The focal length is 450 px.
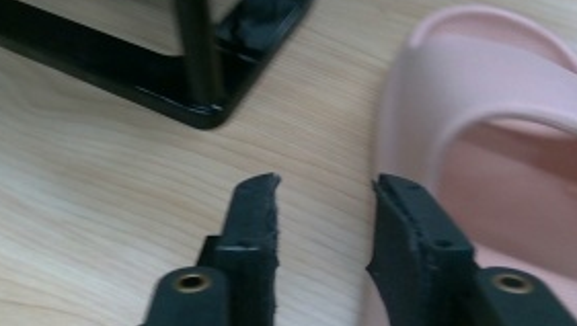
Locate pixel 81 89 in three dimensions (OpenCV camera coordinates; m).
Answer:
(-0.114, -0.041, 0.247)

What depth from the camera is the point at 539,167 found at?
0.706 ft

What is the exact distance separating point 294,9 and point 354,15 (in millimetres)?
40

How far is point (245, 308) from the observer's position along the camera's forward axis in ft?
0.251

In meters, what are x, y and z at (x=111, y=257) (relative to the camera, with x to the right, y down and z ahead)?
(-0.076, 0.041, 0.190)

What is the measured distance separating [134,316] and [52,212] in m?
0.066

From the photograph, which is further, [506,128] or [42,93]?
[42,93]

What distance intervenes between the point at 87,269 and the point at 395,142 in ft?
0.485

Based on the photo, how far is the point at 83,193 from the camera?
20.8cm

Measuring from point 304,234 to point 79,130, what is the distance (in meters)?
0.129

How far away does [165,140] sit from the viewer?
0.227 meters

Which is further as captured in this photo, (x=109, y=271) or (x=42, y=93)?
(x=42, y=93)

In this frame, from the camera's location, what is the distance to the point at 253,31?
26.3 cm

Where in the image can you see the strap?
(545, 91)

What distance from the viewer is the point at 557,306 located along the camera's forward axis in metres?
0.064

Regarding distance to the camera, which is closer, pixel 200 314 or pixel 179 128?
pixel 200 314

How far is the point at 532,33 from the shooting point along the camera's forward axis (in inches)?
10.88

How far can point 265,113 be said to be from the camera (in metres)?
0.238
